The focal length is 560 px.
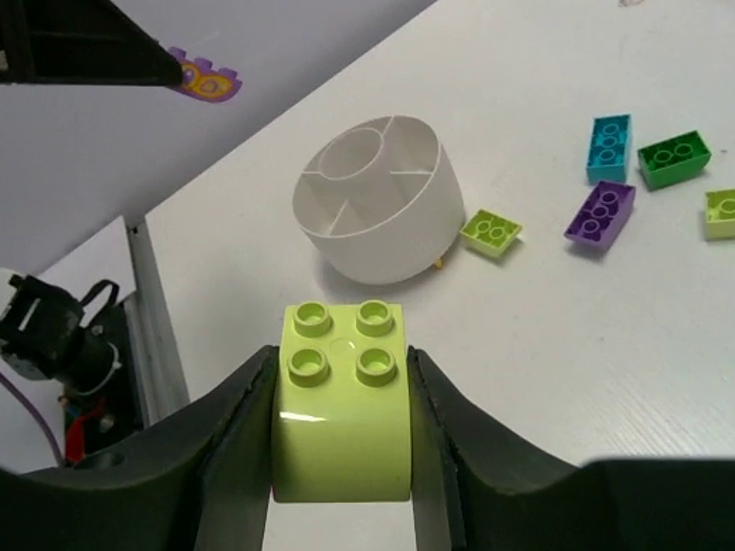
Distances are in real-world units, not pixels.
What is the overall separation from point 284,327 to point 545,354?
0.331 meters

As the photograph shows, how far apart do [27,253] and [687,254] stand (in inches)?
34.01

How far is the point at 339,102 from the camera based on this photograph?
780 mm

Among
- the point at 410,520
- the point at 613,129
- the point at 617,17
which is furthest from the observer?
the point at 617,17

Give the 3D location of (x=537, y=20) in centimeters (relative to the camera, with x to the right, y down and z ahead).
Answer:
(20.9, -31.3, 69.3)

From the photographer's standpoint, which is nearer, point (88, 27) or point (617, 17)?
point (88, 27)

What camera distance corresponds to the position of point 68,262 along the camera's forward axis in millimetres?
845

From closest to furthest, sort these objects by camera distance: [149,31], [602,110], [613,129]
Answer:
1. [613,129]
2. [602,110]
3. [149,31]

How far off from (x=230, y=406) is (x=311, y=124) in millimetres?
719

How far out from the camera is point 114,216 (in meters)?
0.859

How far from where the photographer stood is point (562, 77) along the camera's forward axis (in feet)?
2.003

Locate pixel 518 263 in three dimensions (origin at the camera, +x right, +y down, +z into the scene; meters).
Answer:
(0.133, -0.010, 0.491)

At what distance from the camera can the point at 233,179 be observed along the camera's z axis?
31.00 inches

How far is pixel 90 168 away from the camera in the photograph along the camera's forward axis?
2.638 ft

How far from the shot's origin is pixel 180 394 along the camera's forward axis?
580 millimetres

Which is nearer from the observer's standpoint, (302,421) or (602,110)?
(302,421)

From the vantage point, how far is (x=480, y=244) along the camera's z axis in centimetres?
49.9

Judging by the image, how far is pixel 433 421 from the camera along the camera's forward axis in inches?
3.75

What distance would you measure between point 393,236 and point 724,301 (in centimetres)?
25.0

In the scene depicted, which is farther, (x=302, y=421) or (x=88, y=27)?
(x=88, y=27)

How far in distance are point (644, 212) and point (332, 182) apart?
264 millimetres

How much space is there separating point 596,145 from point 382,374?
17.98 inches

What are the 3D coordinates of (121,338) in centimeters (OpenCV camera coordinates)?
(-29.4, 7.6, 66.1)
